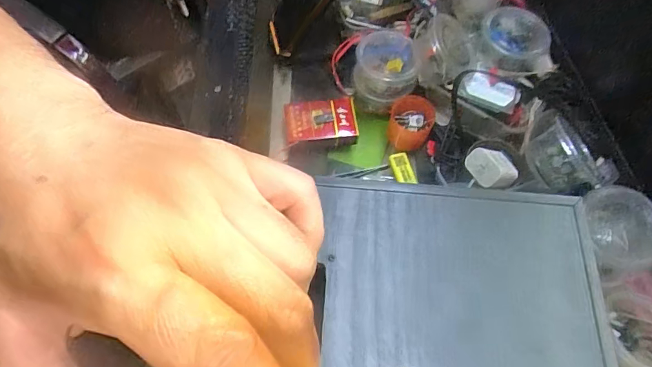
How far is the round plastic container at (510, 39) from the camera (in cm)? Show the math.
Endpoints: (477, 40), (551, 40)
Actual size ≈ 8.8 cm
Size in pixels = 551 - 477 = 74 px
Focal length ≈ 450 px
Depth = focal length × actual size / size in pixels = 450 × 8.8 / 74 = 53.5 cm
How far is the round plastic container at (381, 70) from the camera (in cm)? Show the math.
Endpoints: (385, 29), (385, 101)
Actual size ≈ 8.8 cm
Size in pixels = 101 - 29 = 72 px
Depth = focal length × actual size / size in pixels = 450 × 8.8 / 72 = 55.0 cm
